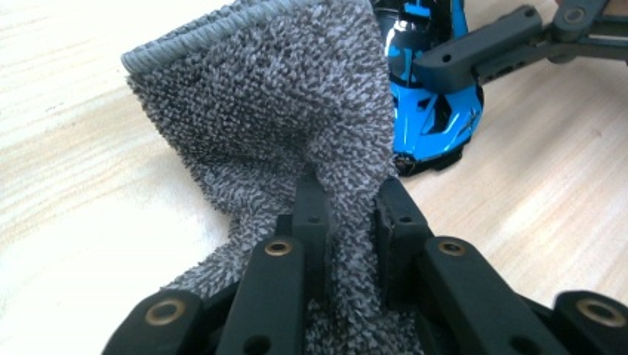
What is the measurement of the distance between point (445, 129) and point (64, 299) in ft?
0.497

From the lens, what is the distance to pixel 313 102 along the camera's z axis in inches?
2.96

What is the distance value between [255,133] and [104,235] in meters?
0.073

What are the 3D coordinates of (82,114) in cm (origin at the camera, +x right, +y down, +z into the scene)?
(-9.4, -2.6, 12.9)

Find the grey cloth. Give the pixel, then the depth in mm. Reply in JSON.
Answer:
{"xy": [283, 124], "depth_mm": 81}

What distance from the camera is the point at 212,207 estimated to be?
0.123 m

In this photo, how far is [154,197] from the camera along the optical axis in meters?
0.122

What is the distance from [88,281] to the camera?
10.7 centimetres

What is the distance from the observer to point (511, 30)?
10.6cm

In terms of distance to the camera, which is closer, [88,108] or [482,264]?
[482,264]

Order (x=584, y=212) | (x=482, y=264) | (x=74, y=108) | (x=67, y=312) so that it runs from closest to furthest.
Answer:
(x=482, y=264) < (x=67, y=312) < (x=74, y=108) < (x=584, y=212)

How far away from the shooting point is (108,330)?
0.340ft

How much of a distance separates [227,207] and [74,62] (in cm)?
10.4

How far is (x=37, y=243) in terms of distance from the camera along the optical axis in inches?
4.30

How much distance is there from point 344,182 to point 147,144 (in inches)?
3.66

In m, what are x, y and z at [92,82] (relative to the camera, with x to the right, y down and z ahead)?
(-0.094, -0.041, 0.135)

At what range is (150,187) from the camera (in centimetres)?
12.3
